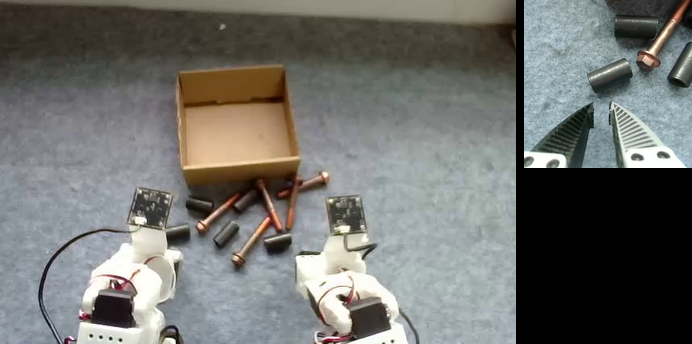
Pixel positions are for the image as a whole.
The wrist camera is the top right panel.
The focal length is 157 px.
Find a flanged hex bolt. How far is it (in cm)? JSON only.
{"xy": [648, 60], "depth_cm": 12.4}
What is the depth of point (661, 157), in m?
0.074
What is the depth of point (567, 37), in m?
0.145
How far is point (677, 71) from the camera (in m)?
0.123
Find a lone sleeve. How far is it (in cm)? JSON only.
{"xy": [610, 75], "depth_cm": 12.5}
